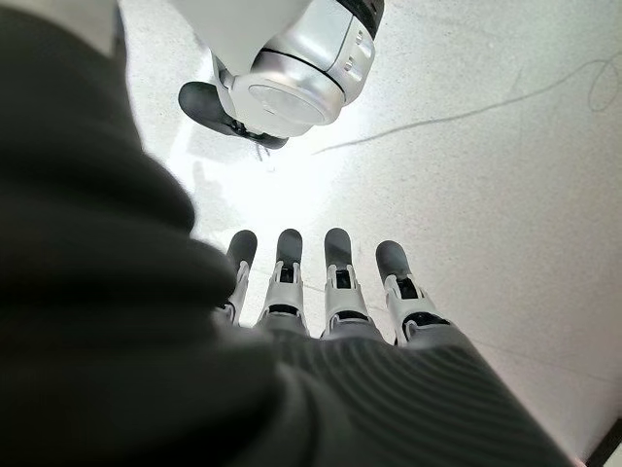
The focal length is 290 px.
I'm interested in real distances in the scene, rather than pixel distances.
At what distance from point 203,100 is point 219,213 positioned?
16.5 cm

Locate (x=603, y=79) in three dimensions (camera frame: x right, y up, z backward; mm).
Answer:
(513, 253, -442)

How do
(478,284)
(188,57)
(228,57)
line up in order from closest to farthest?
(228,57) → (188,57) → (478,284)

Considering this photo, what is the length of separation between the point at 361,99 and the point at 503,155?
0.843 ft

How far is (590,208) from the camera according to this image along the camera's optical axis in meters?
0.487

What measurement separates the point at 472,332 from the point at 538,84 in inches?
17.27

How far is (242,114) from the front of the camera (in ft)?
0.867

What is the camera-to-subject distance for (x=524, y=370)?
562mm

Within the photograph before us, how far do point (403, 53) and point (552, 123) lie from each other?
0.271 metres

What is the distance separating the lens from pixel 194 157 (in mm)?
439

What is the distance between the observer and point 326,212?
1.593 ft

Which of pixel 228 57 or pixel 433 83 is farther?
pixel 433 83

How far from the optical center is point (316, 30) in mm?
169

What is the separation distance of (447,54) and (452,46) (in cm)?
1.5

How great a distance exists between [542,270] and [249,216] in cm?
53.4

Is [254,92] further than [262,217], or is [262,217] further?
[262,217]

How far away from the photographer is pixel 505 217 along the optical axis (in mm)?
497

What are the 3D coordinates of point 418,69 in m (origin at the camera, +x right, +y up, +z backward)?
(0.206, 0.259, -0.447)

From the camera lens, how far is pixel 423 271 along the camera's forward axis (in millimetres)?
522

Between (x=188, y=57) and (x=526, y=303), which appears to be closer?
(x=188, y=57)

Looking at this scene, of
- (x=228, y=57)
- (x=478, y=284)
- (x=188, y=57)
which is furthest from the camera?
(x=478, y=284)

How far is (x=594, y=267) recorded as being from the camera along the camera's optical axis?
51.0 cm

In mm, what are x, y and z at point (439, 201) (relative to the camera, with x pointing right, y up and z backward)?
(264, 58, -493)
